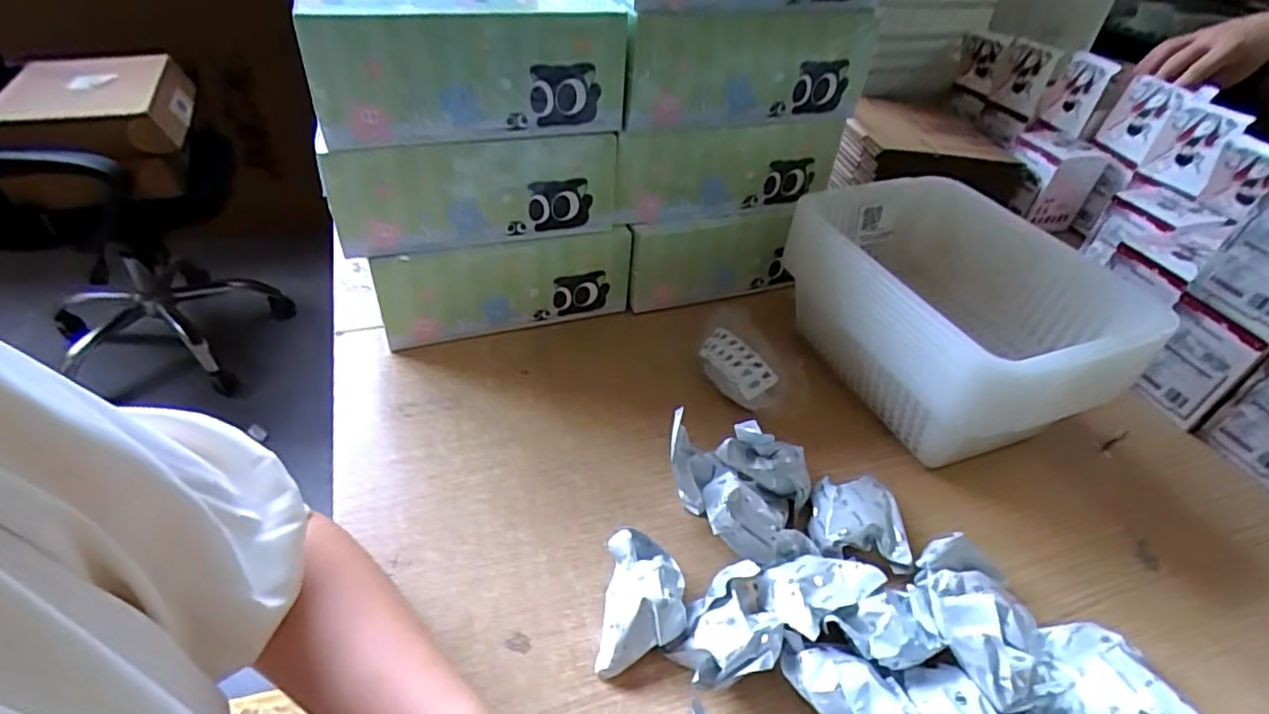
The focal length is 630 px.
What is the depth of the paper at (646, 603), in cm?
40.7
